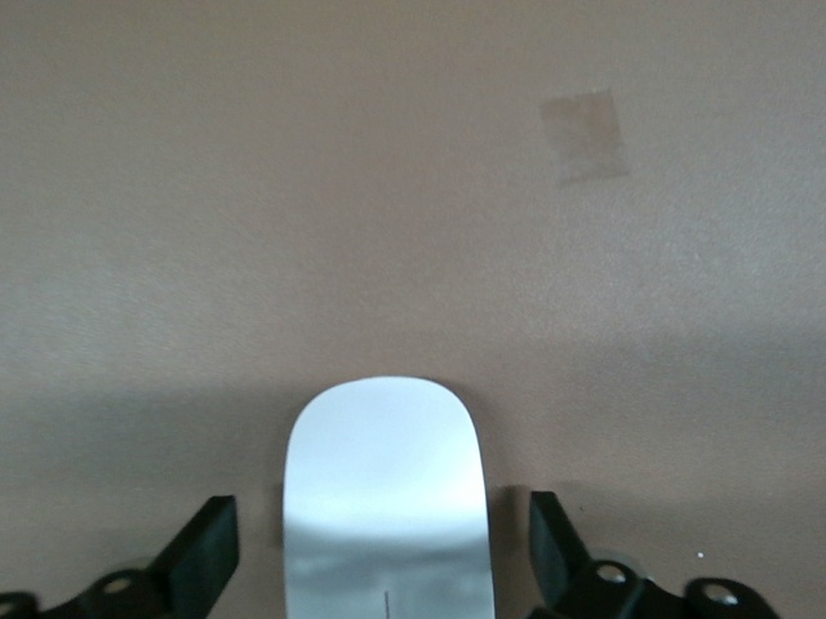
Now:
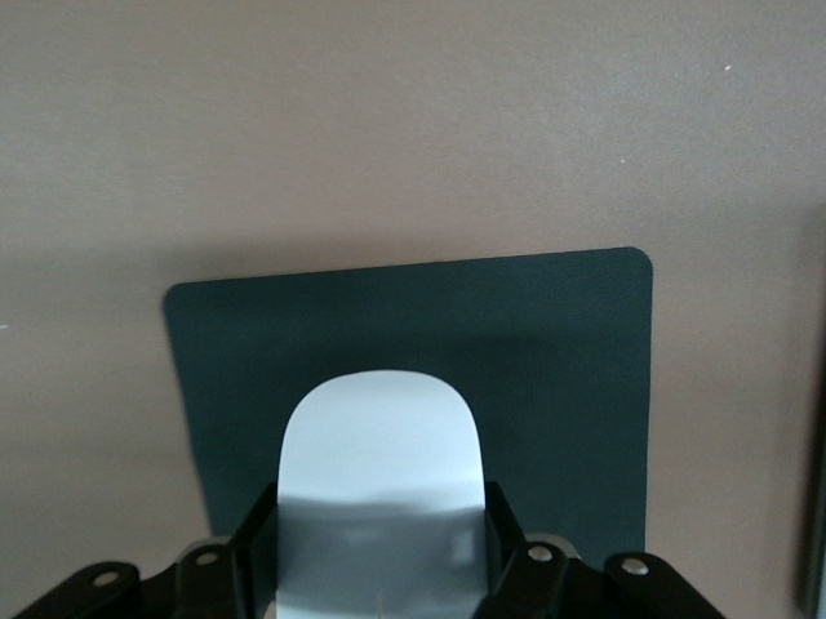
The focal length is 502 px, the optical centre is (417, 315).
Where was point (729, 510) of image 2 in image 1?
out of view
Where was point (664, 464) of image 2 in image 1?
out of view
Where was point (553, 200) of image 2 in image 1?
out of view
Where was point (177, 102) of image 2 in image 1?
out of view
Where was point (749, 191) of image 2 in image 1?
out of view
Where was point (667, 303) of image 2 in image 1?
out of view
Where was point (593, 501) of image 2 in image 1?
out of view
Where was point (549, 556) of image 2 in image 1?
on the gripper
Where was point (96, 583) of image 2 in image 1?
on the gripper
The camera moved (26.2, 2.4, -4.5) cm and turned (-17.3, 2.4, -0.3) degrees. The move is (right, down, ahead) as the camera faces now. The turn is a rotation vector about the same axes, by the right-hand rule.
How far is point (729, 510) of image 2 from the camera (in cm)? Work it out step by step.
Same point in image 1: out of view, so can't triangulate
Depth by eye ≈ 23.2 cm
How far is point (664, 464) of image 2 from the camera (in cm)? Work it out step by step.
Same point in image 1: out of view, so can't triangulate
Depth by eye ≈ 22.6 cm
